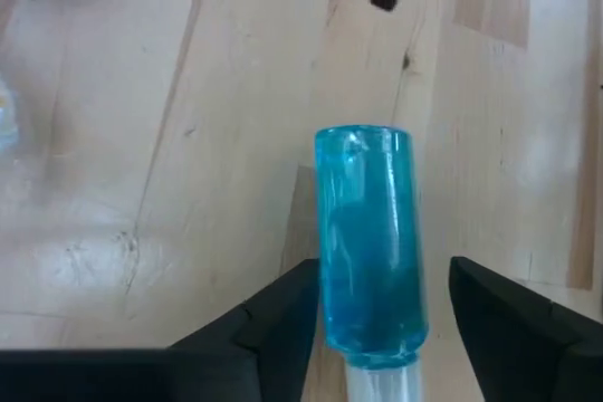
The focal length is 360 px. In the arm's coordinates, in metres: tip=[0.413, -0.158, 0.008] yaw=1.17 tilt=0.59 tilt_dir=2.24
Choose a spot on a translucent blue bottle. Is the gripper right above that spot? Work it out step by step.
Translucent blue bottle: pixel (371, 264)
Where the gripper would land: (388, 267)
Offset right in the picture ≈ -0.010 m
Offset up in the picture ≈ 0.001 m
Picture right, in the arm's axes = (cos(yaw), sin(yaw)) = (cos(1.17), sin(1.17)) = (0.390, 0.921)
Picture up, in the arm's axes = (-sin(yaw), cos(yaw)) = (-0.921, 0.390)
Move = offset right × picture right + offset up × picture up = -0.010 × (0.390, 0.921) + 0.001 × (-0.921, 0.390) = (-0.005, -0.009) m
New position = tip + move = (0.413, -0.158) + (-0.005, -0.009) = (0.408, -0.167) m
Length of the move = √((-0.005)² + (-0.009)²) = 0.010 m
Lined up (within 0.02 m)? 0.010 < 0.02, so yes
